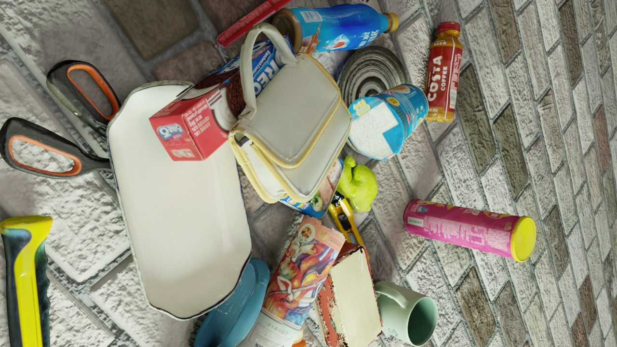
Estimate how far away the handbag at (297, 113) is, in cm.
50.0
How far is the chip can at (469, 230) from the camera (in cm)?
75.7
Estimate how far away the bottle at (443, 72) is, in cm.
80.1
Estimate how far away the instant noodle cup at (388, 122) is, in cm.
67.1
